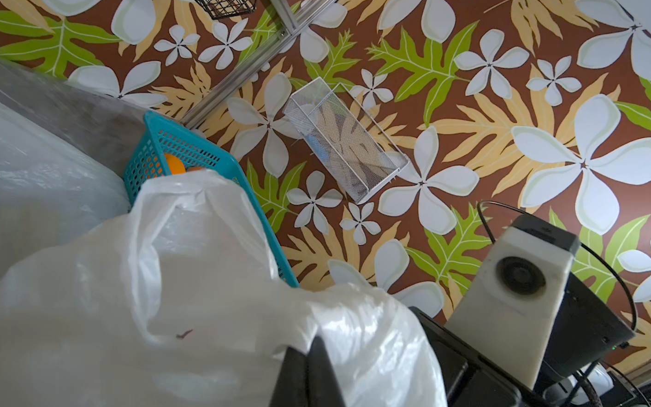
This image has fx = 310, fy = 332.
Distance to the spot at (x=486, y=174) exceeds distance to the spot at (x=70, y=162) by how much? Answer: 0.341 m.
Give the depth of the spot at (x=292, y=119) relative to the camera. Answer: 0.675 m.
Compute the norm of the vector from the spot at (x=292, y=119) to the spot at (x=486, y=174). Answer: 0.447 m.
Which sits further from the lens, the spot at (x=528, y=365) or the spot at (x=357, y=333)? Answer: The spot at (x=528, y=365).
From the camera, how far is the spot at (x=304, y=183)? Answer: 0.806 m.
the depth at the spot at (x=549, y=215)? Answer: 0.695 m.
